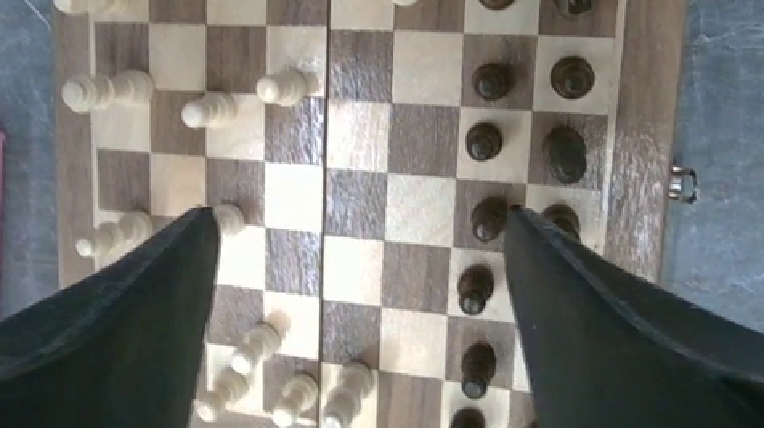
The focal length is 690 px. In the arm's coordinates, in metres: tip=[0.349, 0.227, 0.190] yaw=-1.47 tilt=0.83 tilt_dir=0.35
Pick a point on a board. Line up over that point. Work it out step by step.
Board: at (350, 178)
Going straight down, the gripper lands at: (456, 154)
Gap right in the picture ≈ -0.046 m
Gap up in the picture ≈ -0.011 m
Picture right, in the arm's axes = (cos(yaw), sin(yaw)) = (cos(-1.47), sin(-1.47)) = (0.101, -0.995)
Picture up, in the arm's axes = (-sin(yaw), cos(yaw)) = (0.995, 0.101)
Move = gap right * picture right + gap up * picture up = -0.046 * (0.101, -0.995) + (-0.011) * (0.995, 0.101) = (-0.016, 0.045) m
Goal = tip + move = (0.349, 0.227) + (-0.016, 0.045) = (0.333, 0.272) m
Length of the move = sqrt((-0.016)^2 + 0.045^2) = 0.048 m
Lined up to begin with (within 0.02 m)? 0.048 >= 0.02, so no
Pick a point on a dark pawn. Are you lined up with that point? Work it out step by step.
Dark pawn: at (469, 422)
Going straight down, the gripper lands at: (456, 154)
Gap right in the picture ≈ 0.006 m
Gap up in the picture ≈ -0.118 m
Picture right, in the arm's axes = (cos(yaw), sin(yaw)) = (cos(-1.47), sin(-1.47)) = (0.101, -0.995)
Picture up, in the arm's axes = (-sin(yaw), cos(yaw)) = (0.995, 0.101)
Move = gap right * picture right + gap up * picture up = 0.006 * (0.101, -0.995) + (-0.118) * (0.995, 0.101) = (-0.117, -0.018) m
Goal = tip + move = (0.349, 0.227) + (-0.117, -0.018) = (0.232, 0.209) m
Length of the move = sqrt((-0.117)^2 + (-0.018)^2) = 0.118 m
Lined up (within 0.02 m)? 0.118 >= 0.02, so no
